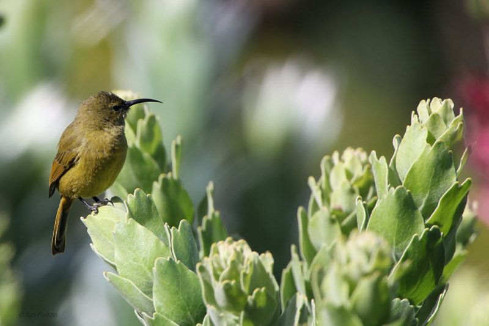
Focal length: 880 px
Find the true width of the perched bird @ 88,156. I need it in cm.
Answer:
4.3cm.
